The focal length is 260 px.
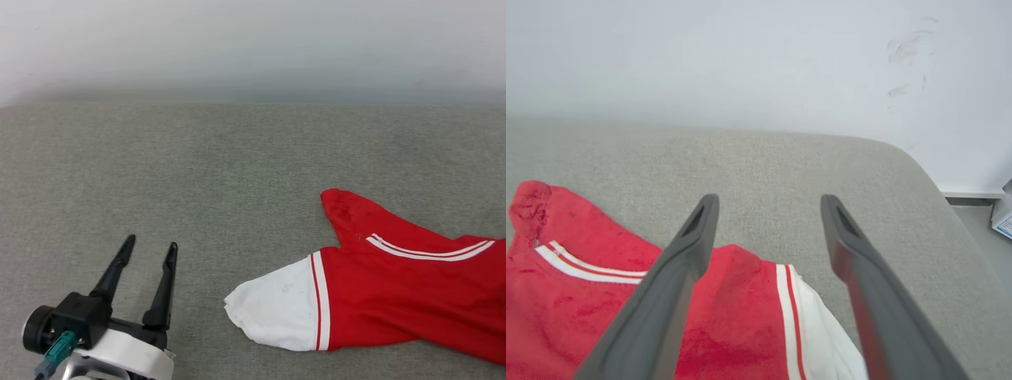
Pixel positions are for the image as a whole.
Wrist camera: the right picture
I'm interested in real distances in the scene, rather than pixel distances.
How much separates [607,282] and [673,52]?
444 mm

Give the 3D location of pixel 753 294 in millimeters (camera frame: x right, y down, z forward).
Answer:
(-5, 83, 206)

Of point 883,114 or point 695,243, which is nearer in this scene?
point 695,243

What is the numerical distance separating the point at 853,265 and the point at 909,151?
0.728m

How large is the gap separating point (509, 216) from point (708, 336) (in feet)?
0.809

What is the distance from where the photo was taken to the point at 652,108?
573 mm

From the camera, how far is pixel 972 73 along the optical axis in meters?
0.537

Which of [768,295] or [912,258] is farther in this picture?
[912,258]

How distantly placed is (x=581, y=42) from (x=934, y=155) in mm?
872

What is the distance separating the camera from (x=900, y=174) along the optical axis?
0.393 meters

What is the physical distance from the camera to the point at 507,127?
0.377 metres

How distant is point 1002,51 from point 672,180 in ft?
2.319

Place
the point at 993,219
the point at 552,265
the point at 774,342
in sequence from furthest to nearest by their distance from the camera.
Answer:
1. the point at 993,219
2. the point at 552,265
3. the point at 774,342

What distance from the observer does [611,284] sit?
0.694 ft

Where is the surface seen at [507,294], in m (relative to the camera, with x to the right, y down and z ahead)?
(-0.201, 0.083, 0.200)

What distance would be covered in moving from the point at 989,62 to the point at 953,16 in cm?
15.2

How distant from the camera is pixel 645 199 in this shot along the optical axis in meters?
0.291

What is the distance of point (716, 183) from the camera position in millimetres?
322

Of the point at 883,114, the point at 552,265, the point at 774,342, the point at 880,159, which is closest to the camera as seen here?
the point at 774,342

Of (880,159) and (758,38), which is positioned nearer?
(880,159)

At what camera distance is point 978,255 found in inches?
11.94

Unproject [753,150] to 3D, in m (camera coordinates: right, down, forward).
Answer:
(-0.008, -0.060, 0.387)

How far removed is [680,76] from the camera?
1.729 ft
